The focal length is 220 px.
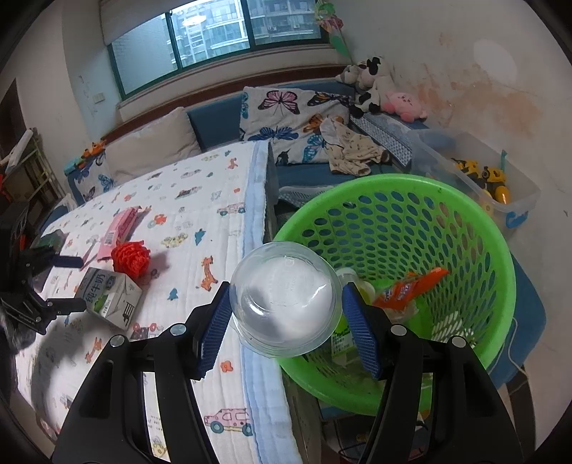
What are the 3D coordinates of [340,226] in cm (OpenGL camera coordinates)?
(7.4, 0.6, -30.4)

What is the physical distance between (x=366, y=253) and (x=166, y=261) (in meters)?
0.315

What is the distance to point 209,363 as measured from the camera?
72 millimetres

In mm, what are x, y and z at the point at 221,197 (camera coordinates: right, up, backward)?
(-116, 57, -369)

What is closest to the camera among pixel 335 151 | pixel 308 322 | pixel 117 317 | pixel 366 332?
pixel 366 332

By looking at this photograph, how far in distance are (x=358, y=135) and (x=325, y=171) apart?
23.9 cm

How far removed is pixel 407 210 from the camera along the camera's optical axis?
0.910 ft

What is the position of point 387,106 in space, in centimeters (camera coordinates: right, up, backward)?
(48.9, 60.7, -87.9)

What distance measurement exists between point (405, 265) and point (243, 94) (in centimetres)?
115.1

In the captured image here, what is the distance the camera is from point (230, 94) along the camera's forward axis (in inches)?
48.92

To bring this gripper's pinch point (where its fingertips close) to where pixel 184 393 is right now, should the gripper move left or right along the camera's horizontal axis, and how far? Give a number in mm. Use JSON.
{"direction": "left", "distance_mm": 30}

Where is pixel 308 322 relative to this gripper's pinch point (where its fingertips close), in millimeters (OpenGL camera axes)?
(10, -15, 14)

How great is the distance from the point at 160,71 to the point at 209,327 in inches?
91.86

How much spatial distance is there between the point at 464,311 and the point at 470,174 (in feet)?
1.334

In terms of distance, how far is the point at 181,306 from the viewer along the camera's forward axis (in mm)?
222

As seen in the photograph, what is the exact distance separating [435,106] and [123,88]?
2534 mm

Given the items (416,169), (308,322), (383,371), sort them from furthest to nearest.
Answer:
(416,169), (308,322), (383,371)

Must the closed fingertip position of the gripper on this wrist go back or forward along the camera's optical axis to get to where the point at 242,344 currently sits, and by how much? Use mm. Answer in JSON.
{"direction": "forward", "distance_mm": 54}

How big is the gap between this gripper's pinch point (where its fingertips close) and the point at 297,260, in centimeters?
1.9

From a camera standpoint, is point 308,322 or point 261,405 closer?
point 308,322

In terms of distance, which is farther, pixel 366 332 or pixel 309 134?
pixel 309 134

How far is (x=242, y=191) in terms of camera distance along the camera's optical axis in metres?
0.369

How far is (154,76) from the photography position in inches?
55.55

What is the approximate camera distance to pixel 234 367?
0.169m

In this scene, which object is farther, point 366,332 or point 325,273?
point 325,273

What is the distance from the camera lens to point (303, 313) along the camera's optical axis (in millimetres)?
118

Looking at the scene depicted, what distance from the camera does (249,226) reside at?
0.987 feet
